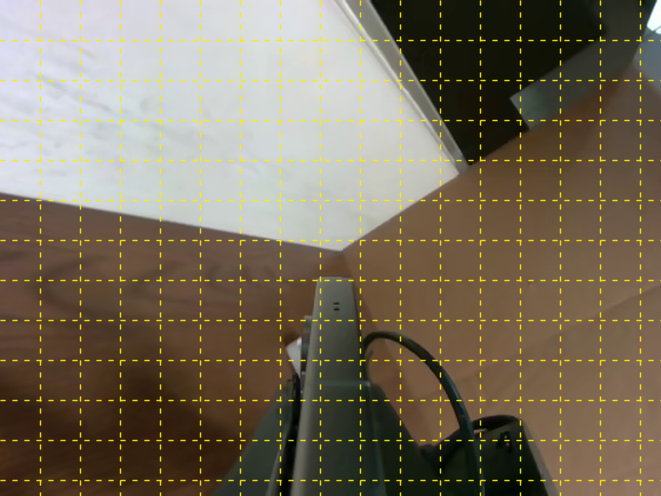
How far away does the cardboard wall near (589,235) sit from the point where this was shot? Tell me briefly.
The camera is 897 millimetres from the cardboard wall near (589,235).
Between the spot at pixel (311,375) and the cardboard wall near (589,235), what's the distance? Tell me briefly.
It comes to 970 millimetres.
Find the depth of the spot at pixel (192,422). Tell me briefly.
Estimated at 484 millimetres.
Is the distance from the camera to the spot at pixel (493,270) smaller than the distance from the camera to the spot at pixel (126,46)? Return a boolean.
false
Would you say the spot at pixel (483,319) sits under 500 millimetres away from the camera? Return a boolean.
false
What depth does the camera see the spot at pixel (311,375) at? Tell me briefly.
Around 90 millimetres.
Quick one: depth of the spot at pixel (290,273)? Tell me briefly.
Depth: 874 millimetres.
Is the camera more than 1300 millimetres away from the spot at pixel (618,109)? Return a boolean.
false
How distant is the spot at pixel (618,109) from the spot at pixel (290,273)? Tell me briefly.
They're about 743 millimetres apart.
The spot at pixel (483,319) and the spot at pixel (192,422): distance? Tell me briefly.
roughly 702 millimetres
